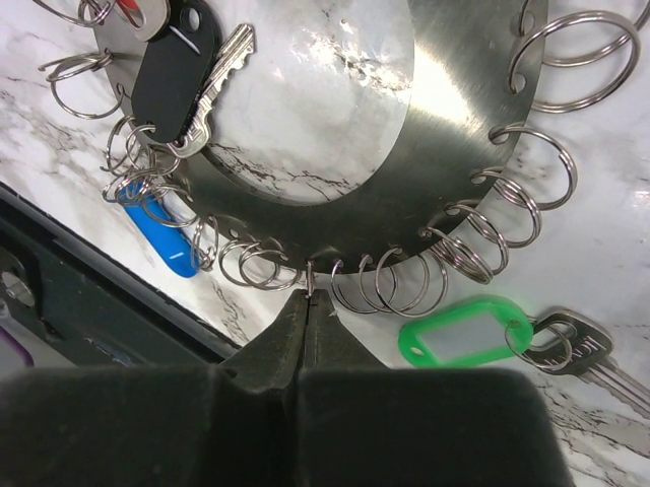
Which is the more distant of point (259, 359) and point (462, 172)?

point (462, 172)

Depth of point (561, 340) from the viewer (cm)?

11.7 centimeters

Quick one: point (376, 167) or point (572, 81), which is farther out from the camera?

point (376, 167)

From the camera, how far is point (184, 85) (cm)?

12.5 centimeters

